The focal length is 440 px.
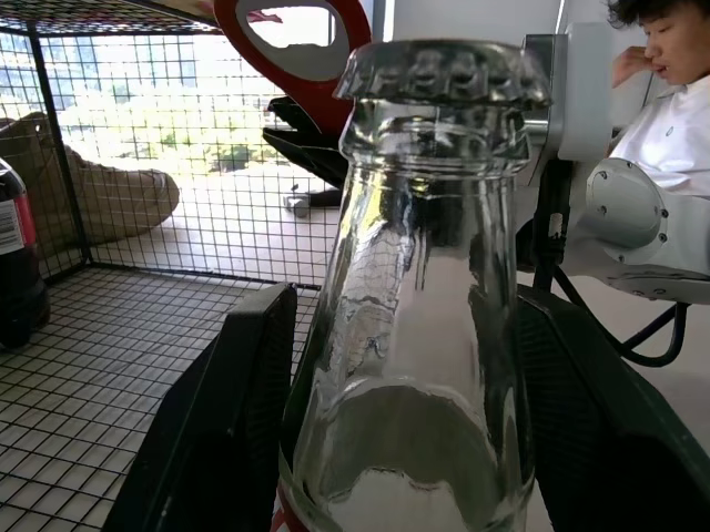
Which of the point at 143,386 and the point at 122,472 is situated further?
the point at 143,386

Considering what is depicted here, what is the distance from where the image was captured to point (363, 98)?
2.80 inches

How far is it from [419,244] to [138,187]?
50.1cm

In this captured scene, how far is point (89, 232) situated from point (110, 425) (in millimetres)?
286

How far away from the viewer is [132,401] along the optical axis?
0.243 metres

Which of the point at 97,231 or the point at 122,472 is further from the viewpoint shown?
the point at 97,231

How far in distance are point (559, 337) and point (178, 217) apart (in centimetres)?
55.6

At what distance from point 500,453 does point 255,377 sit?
0.133 ft

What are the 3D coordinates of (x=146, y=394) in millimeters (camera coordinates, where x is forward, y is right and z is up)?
(250, -119, -74)

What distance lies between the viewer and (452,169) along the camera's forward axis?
0.227 feet

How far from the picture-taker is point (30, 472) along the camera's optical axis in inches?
7.79

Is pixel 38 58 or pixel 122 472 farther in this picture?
pixel 38 58

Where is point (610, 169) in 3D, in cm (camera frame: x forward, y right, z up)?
(22.8, 13.4, 5.1)

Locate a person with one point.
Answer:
[678,79]

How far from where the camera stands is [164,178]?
1.741 feet

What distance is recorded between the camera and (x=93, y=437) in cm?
21.8

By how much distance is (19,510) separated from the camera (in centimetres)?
18.1

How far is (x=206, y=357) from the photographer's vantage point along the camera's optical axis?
0.240 feet
